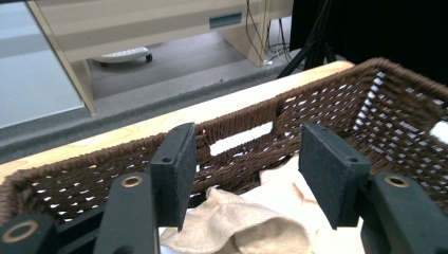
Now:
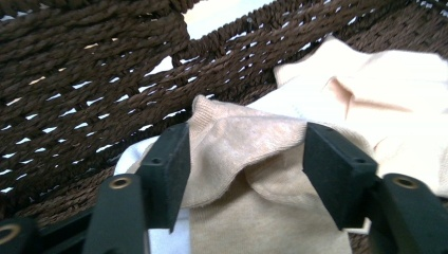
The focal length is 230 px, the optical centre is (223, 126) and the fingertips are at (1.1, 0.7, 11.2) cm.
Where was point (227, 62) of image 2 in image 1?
[230, 169]
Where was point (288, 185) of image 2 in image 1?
[259, 249]
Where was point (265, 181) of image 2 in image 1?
[246, 245]
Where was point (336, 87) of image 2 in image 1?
[295, 189]
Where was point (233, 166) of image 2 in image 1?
[228, 232]
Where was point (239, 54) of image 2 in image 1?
[237, 164]
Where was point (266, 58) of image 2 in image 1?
[254, 166]
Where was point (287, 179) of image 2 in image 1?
[259, 245]
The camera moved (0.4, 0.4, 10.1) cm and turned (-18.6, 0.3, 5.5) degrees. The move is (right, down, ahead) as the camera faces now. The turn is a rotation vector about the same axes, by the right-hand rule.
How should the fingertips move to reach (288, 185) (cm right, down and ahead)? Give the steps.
Same point in image 1: (259, 249)
Lens distortion: small
With the camera's turn undone = (259, 249) rotated by (18.6, -0.3, -5.5) degrees = (261, 161)
Disparity in x = 261 - 288 = -27 px
Pixels from centre = 261 - 223 = 38 px
Depth = (focal length * move right - pixels from centre * move ahead) / disparity = (230 * 0.4 - 38 * 10.1) / (-27) = (92 - 383.8) / (-27) = -291.8 / (-27) = 10.8 cm
Right of the camera = (x - centre x) * depth / focal length = (288 - 223) * 10.8 / 230 = 3.1 cm
Down from the camera = (y - centre y) * depth / focal length = (185 - 126) * 10.8 / 230 = 2.8 cm
Offset = (right, down, depth) - fingertips = (3.1, 2.8, 10.8) - (1.1, 0.7, 11.2) = (2.0, 2.1, -0.4) cm
Between the fingers? no
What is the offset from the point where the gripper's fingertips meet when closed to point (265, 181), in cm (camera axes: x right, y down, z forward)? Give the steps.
Same point in image 1: (246, 245)
Lens distortion: small
With the camera's turn undone = (246, 245) rotated by (18.6, -0.3, -5.5) degrees = (249, 159)
Disparity in y = 159 - 181 = -22 px
Pixels from centre = 159 - 126 = 33 px
Depth = (focal length * move down - pixels from centre * move ahead) / disparity = (230 * 0.4 - 33 * 10.1) / (-22) = (92 - 333.3) / (-22) = -241.3 / (-22) = 11.0 cm
Right of the camera = (x - centre x) * depth / focal length = (265 - 223) * 11.0 / 230 = 2.0 cm
Down from the camera = (y - centre y) * depth / focal length = (181 - 126) * 11.0 / 230 = 2.6 cm
Offset = (right, down, depth) - fingertips = (2.0, 2.6, 11.0) - (1.1, 0.7, 11.2) = (0.9, 1.9, -0.2) cm
Between the fingers? maybe
